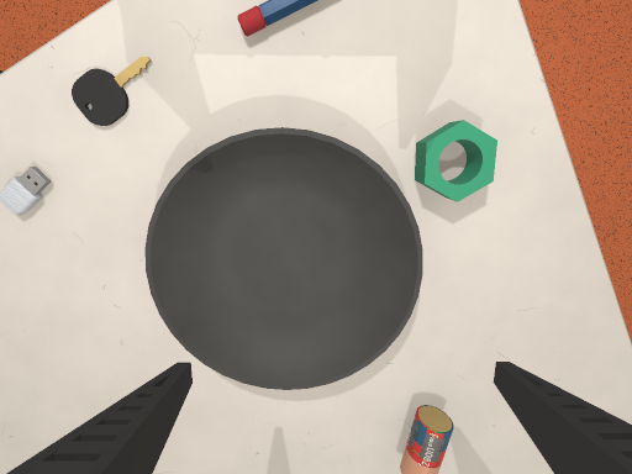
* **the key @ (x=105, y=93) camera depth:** 19.3 cm
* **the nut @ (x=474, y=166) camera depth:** 19.6 cm
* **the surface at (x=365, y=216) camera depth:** 20.5 cm
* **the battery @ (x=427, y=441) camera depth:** 23.2 cm
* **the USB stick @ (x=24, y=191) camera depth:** 20.4 cm
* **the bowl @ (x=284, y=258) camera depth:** 21.8 cm
